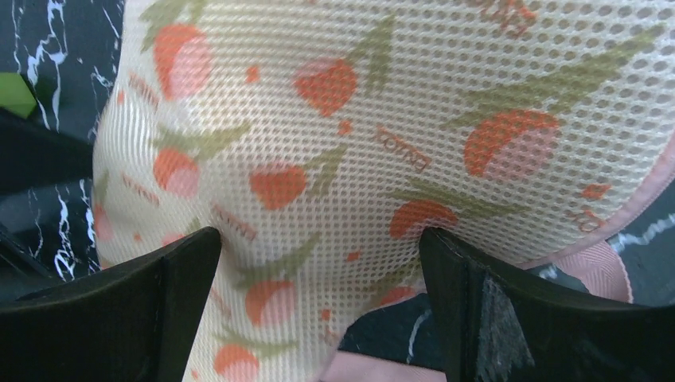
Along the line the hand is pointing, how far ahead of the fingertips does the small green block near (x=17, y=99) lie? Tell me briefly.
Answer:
The small green block near (x=17, y=99): 12.9cm.
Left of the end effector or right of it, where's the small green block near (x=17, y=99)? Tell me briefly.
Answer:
Left.
